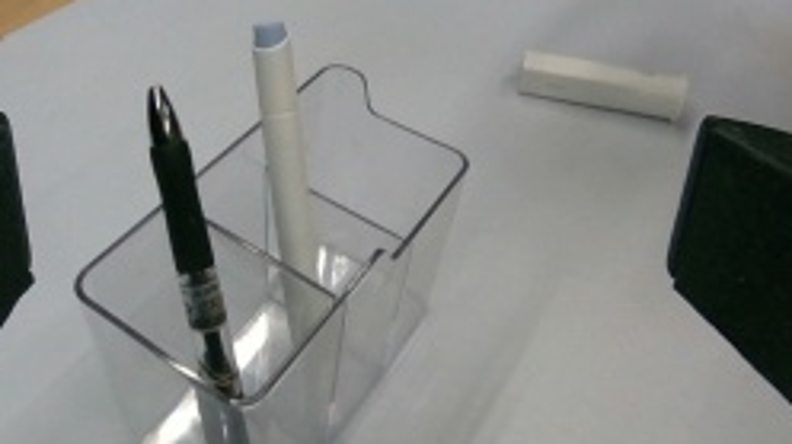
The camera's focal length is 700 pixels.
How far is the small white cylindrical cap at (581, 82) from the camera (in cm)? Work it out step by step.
Actual size ≈ 9.2 cm
Opposite edges: (518, 71), (688, 101)
Apparent size = sqrt((688 - 518)^2 + (101 - 71)^2) = 173 px
Distance from the camera = focal length * actual size / apparent size = 700 * 9.2 / 173 = 37.2 cm
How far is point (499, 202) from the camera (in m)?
0.35
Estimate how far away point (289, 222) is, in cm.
23.8
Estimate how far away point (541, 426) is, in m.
0.26
